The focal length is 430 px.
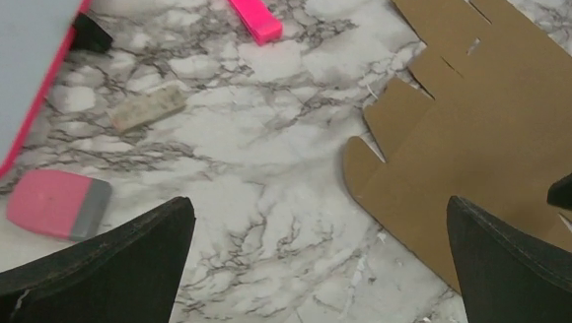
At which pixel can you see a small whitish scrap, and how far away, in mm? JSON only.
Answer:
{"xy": [147, 107], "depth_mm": 338}

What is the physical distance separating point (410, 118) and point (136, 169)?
0.798ft

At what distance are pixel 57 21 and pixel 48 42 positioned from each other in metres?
0.018

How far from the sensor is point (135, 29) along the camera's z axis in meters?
0.370

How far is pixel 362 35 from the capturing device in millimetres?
418

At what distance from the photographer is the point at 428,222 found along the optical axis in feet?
1.208

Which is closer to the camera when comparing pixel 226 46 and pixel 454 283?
pixel 454 283

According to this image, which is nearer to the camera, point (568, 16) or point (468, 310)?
point (468, 310)

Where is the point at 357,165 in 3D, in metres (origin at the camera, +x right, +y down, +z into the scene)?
(0.063, 0.004, 0.371)

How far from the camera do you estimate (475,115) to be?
0.416 metres

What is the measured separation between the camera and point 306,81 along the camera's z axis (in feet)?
1.274

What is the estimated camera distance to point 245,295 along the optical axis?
1.058 ft

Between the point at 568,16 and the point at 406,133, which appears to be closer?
the point at 406,133

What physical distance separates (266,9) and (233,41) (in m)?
0.044

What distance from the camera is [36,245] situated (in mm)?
305

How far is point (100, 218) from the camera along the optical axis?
1.035ft

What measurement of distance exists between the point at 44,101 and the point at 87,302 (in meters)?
0.291

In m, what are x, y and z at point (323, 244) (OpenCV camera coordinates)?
(0.031, 0.067, 0.345)
